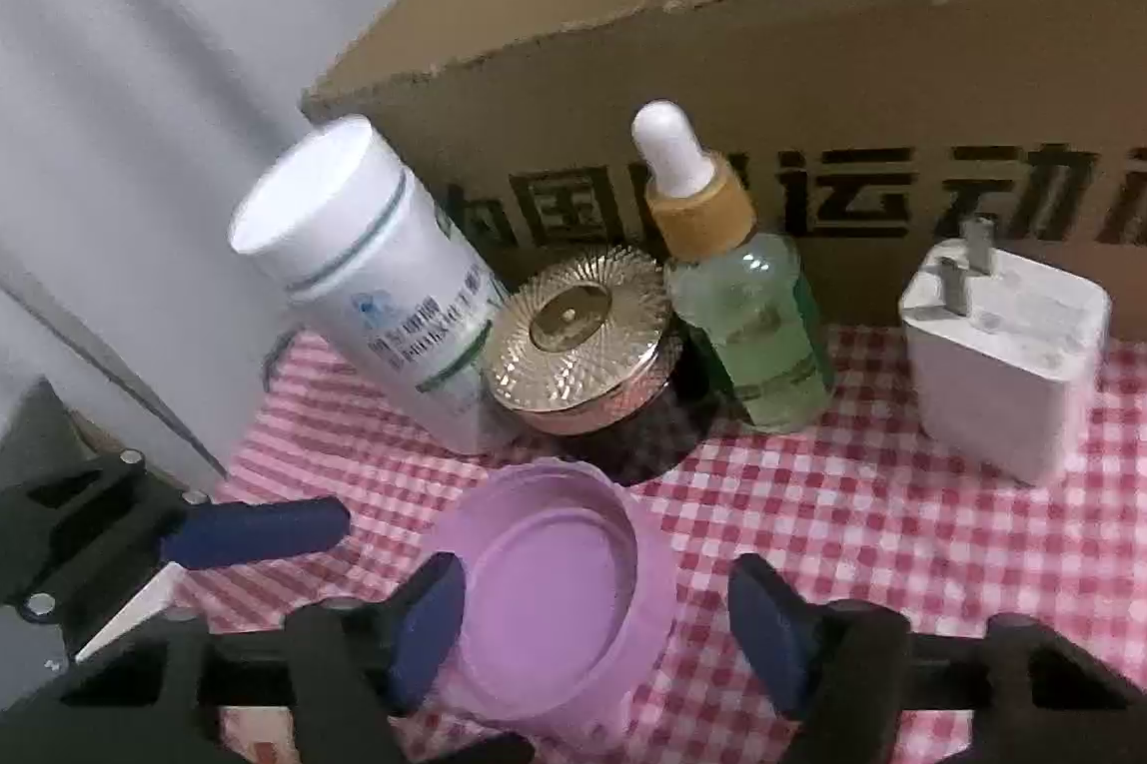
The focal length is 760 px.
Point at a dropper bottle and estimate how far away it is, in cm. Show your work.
Location: (734, 282)
Opposite edges: (666, 285), (792, 243)
Span in the image = sqrt((792 - 666)^2 + (285 - 243)^2) = 133 px
Actual span: about 3.0 cm
Distance from the camera = focal length * actual span / span in the image = 760 * 3.0 / 133 = 17.1 cm
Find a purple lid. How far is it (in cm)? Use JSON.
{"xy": [569, 566], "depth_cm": 16.4}
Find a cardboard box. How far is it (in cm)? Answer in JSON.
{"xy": [1095, 16], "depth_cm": 9.5}
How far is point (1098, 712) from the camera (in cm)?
6.2
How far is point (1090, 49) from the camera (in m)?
0.101
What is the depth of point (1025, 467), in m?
0.153
